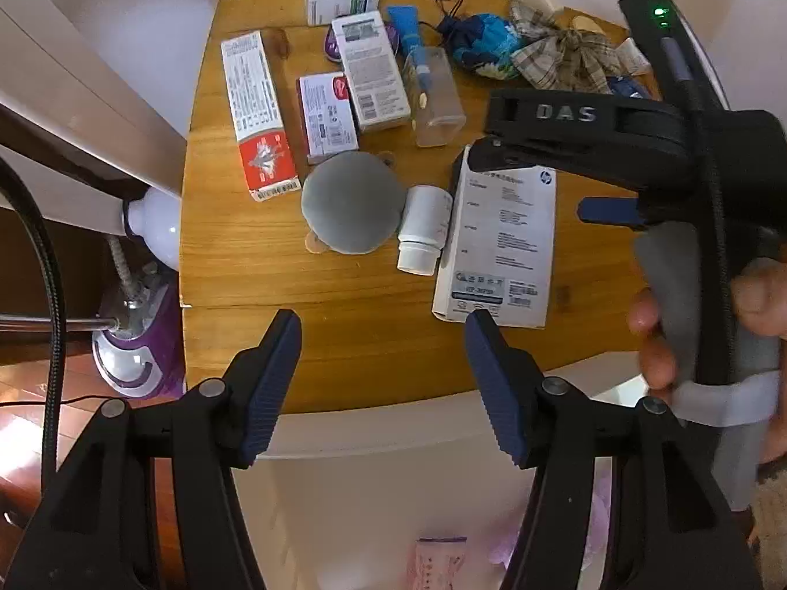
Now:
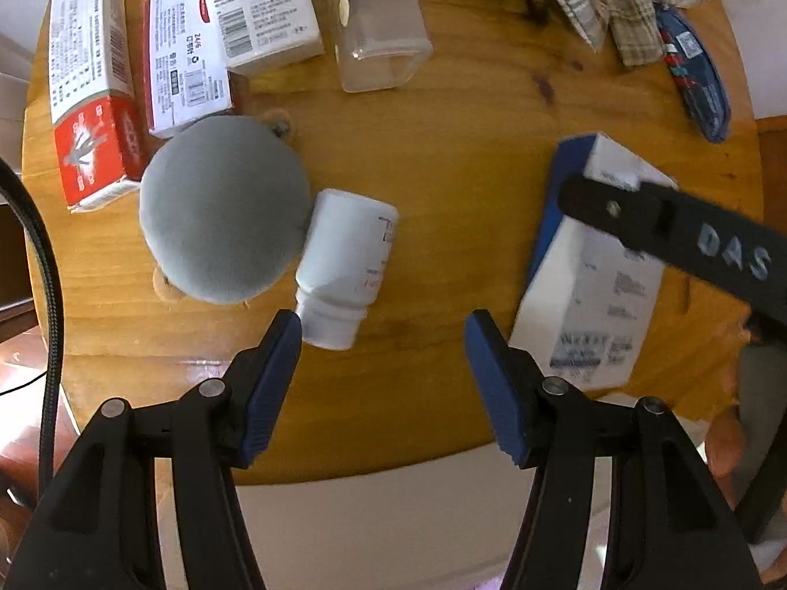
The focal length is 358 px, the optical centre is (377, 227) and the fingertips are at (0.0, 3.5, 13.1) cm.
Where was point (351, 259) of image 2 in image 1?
[430, 219]
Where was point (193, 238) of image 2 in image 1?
[339, 214]
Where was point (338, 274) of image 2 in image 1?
[424, 227]
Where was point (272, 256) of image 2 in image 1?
[386, 220]
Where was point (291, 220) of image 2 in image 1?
[395, 207]
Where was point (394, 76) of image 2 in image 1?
[443, 138]
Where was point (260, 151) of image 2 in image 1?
[378, 171]
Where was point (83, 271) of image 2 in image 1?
[237, 243]
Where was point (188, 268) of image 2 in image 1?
[335, 231]
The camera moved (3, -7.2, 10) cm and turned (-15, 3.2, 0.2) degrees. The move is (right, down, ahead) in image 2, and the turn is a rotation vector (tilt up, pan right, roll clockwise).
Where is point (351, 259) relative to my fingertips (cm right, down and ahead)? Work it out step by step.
In image 1: (430, 219)
Lens distortion: small
Without the rotation = (430, 219) rotated by (15, -3.2, -0.2) degrees = (411, 123)
Disparity in y = 123 - 259 = -136 px
Pixels from centre = 123 - 227 = -104 px
Depth = (focal length * move down - pixels from centre * move ahead) / disparity = (358 * (-7.2) - (-104) * 10) / (-136) = (-2577.6 - (-1040)) / (-136) = -1537.6 / (-136) = 11.3 cm
Right of the camera = (x - centre x) * depth / focal length = (351 - 377) * 11.3 / 358 = -0.8 cm
Down from the camera = (y - centre y) * depth / focal length = (259 - 227) * 11.3 / 358 = 1.0 cm
From the fingertips = (right, down, depth) - fingertips = (-0.8, 1.0, 11.3) - (0.0, 3.5, 13.1) = (-0.8, -2.5, -1.8) cm
Between the fingers? no
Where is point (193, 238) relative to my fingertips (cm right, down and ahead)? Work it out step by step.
In image 1: (339, 214)
Lens distortion: too large to triangulate
Depth by eye ≈ 11.2 cm
Right of the camera ≈ -6.3 cm
Down from the camera ≈ 0.4 cm
From the fingertips = (right, down, depth) - fingertips = (-6.3, 0.4, 11.2) - (0.0, 3.5, 13.1) = (-6.3, -3.1, -1.9) cm
Between the fingers? no
